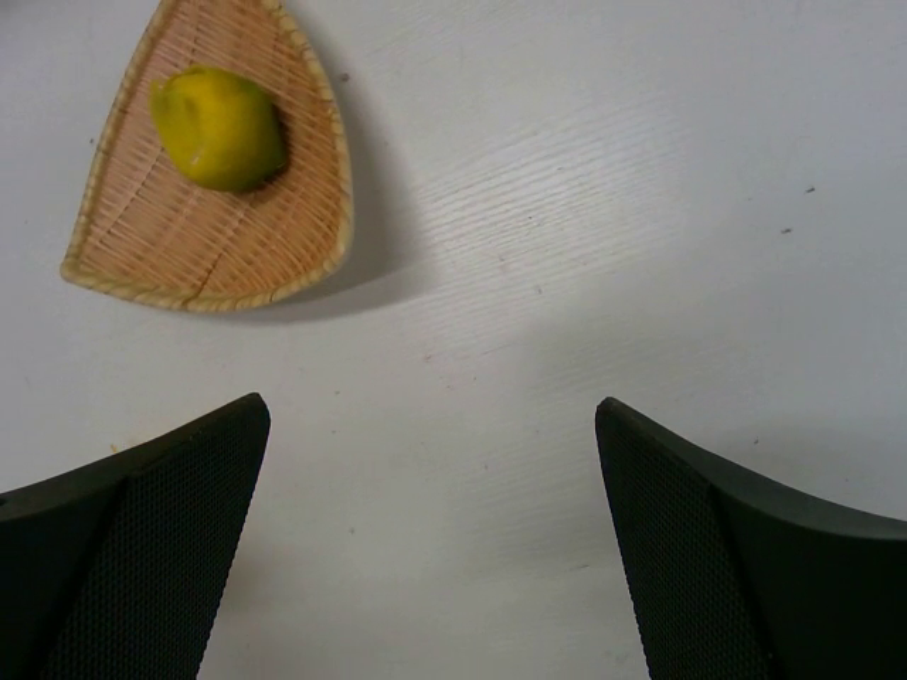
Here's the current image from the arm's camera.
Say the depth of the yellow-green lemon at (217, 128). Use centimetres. Around 29.9 cm.
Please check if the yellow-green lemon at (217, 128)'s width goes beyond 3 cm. Yep.
